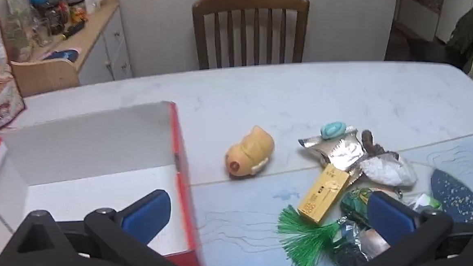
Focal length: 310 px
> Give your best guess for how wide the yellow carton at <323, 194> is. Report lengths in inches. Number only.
1.3
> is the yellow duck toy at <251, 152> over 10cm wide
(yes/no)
no
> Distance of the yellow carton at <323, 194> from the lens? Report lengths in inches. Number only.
13.9
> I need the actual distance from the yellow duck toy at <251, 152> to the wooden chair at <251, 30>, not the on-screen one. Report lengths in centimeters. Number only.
95.2
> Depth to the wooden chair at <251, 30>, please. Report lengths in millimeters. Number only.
1244
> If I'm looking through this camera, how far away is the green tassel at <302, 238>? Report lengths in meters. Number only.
0.345
